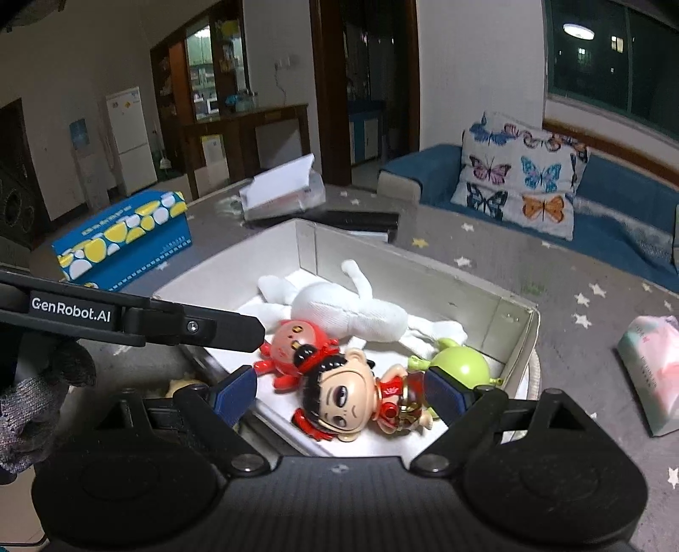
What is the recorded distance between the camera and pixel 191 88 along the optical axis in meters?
3.271

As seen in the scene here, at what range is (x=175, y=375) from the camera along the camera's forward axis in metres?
0.275

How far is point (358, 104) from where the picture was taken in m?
2.822

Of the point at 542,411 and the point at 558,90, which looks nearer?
the point at 542,411

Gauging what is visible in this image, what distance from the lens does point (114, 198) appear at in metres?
3.445

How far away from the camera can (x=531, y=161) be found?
119.8cm

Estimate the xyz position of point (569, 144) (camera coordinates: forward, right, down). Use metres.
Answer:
(1.103, 1.116, -0.729)

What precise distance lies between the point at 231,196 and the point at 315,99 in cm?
198.1

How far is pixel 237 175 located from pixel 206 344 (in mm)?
3152

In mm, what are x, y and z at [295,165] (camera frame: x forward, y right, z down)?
(477, -73, -207)

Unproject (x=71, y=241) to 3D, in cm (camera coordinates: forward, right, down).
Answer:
(36.1, -42.8, -8.4)

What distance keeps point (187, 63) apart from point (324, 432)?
473.9 cm

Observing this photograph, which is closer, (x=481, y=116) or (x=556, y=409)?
(x=556, y=409)

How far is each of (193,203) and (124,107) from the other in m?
3.866

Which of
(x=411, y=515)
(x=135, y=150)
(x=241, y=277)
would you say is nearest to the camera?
(x=411, y=515)

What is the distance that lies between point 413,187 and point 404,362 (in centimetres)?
107.1

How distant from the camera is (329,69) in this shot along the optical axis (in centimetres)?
202.4

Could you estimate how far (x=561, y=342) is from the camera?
0.274m

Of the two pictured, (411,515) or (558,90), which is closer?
(411,515)

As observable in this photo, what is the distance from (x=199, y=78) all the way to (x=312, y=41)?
8.243ft

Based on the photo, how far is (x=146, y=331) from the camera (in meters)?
0.106

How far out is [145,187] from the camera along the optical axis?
3512mm

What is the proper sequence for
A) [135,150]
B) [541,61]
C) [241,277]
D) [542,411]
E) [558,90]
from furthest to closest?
[135,150], [558,90], [541,61], [241,277], [542,411]
